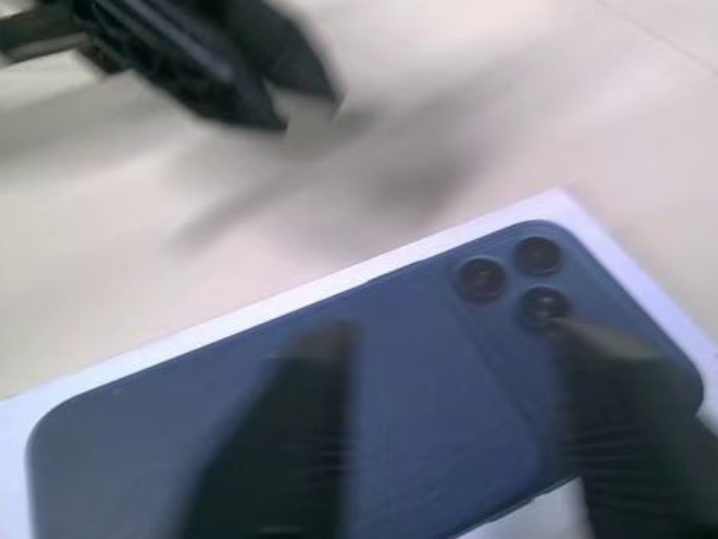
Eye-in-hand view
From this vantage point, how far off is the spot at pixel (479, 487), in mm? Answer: Roughly 125 mm from the viewpoint.
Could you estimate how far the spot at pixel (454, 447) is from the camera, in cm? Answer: 13.2 cm.
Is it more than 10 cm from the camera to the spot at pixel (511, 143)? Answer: Yes.
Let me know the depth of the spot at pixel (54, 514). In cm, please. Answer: It's roughly 13.3 cm from the lens.
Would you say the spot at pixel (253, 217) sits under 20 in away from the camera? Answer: Yes.
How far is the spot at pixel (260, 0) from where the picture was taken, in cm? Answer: Roughly 21.4 cm.
